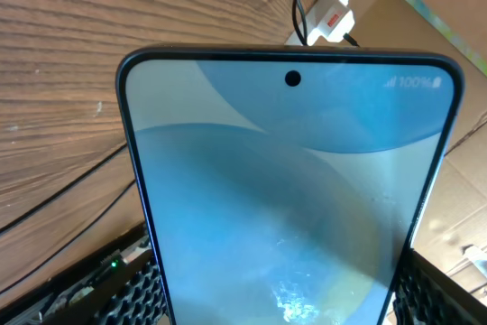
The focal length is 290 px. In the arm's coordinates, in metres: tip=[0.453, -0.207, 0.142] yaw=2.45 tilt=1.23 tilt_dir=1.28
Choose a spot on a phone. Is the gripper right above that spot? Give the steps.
Phone: at (288, 199)
Where the gripper would land: (267, 266)
Error right in the picture: about 0.020 m
Error up in the picture: about 0.022 m
Picture right, in the arm's axes = (cos(yaw), sin(yaw)) = (cos(2.45), sin(2.45)) = (-0.770, 0.638)
Picture up, in the arm's axes = (-sin(yaw), cos(yaw)) = (-0.638, -0.770)
Move = error right * picture right + error up * picture up = 0.020 * (-0.770, 0.638) + 0.022 * (-0.638, -0.770) = (-0.029, -0.004) m
New position = tip + move = (0.453, -0.207) + (-0.029, -0.004) = (0.424, -0.211) m
Length of the move = sqrt((-0.029)^2 + (-0.004)^2) = 0.029 m
Lined up (within 0.02 m)? 0.029 >= 0.02, so no
